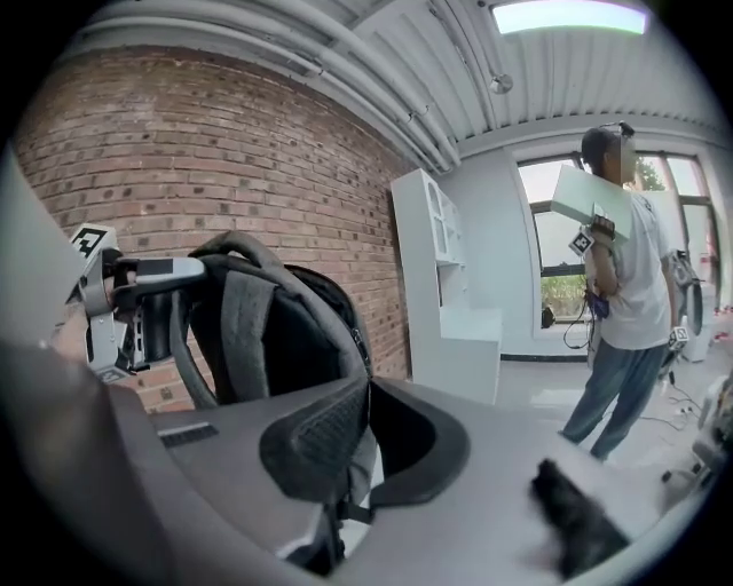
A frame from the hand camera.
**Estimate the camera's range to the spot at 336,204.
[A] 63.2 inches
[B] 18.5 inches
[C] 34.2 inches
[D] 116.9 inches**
[C]

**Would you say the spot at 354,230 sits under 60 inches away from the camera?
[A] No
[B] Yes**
[B]

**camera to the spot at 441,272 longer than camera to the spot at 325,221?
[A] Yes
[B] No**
[A]

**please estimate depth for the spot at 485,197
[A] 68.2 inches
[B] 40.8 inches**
[A]

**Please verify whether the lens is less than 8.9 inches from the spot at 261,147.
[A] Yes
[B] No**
[B]

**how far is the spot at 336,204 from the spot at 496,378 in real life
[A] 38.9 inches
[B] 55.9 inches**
[B]

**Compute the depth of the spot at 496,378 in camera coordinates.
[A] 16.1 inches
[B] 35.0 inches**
[B]

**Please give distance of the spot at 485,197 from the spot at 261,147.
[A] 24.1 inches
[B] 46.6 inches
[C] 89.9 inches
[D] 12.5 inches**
[C]

